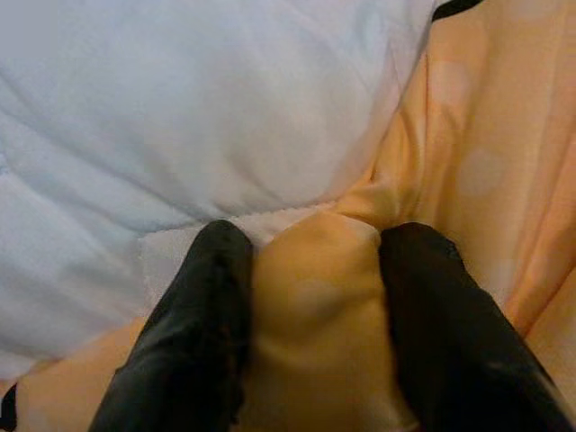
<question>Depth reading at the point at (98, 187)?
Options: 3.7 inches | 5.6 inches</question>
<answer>3.7 inches</answer>
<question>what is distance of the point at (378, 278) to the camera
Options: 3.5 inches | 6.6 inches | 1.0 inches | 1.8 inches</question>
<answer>3.5 inches</answer>
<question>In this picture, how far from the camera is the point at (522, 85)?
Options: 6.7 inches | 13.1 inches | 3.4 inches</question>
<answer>3.4 inches</answer>
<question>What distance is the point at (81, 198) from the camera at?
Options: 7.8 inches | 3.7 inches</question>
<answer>3.7 inches</answer>
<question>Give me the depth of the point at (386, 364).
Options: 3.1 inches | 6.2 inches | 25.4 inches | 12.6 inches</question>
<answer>3.1 inches</answer>
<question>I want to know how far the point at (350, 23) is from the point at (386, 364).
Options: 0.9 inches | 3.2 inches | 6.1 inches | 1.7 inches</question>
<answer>3.2 inches</answer>
